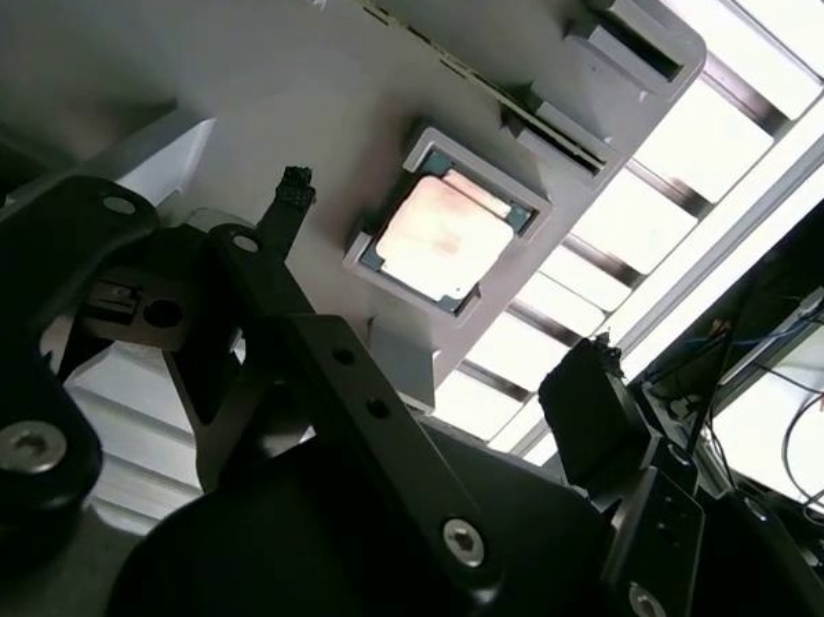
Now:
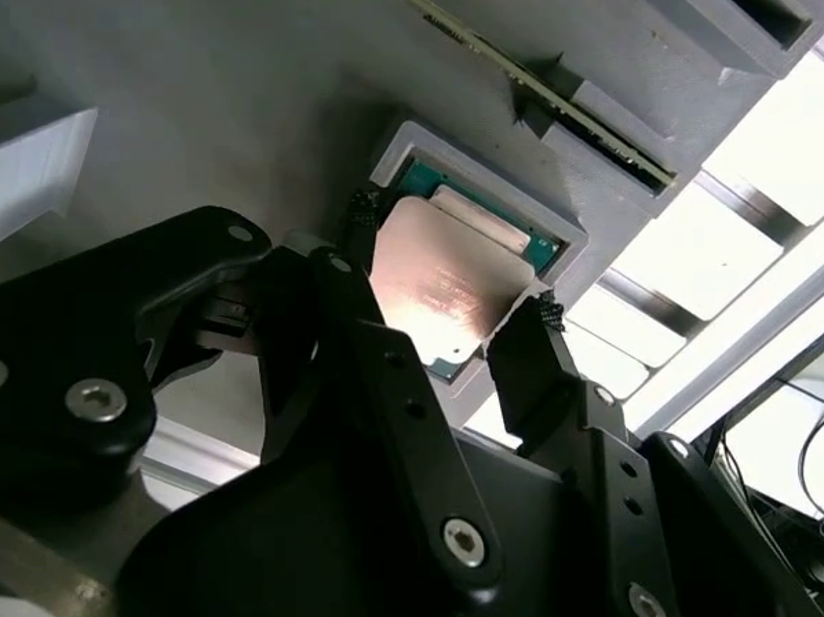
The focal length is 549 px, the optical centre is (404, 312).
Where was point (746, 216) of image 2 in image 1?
[670, 196]
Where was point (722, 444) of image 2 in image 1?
[709, 429]
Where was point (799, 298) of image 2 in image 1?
[713, 256]
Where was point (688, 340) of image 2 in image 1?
[633, 290]
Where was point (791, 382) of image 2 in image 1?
[773, 369]
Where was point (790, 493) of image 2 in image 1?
[775, 478]
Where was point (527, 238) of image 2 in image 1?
[508, 208]
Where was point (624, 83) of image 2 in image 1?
[575, 101]
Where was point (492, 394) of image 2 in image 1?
[487, 332]
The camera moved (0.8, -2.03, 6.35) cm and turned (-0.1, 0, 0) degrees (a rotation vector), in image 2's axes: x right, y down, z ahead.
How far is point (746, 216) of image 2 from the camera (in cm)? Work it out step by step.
Same point in image 1: (670, 196)
Lens distortion: small
With the camera's turn undone = (670, 196) rotated by (0.1, 0, 0) degrees = (670, 195)
Disparity in x = 670 − 746 = -76 px
Pixels from centre = 670 − 404 = 266 px
Depth = (focal length × move right − pixels from centre × move ahead) ÷ disparity = (549 × 0.8 − 266 × 6.35) ÷ (-76) = (439.2 − 1689.1) ÷ (-76) = -1249.9 ÷ (-76) = 16.4 cm
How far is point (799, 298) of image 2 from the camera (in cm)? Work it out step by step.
Same point in image 1: (713, 256)
Lens distortion: small
With the camera's turn undone = (713, 256) rotated by (0.1, 0, 0) degrees = (713, 255)
Disparity in x = 713 − 799 = -86 px
Pixels from centre = 713 − 404 = 309 px
Depth = (focal length × move right − pixels from centre × move ahead) ÷ disparity = (549 × 0.8 − 309 × 6.35) ÷ (-86) = (439.2 − 1962.15) ÷ (-86) = -1522.95 ÷ (-86) = 17.7 cm
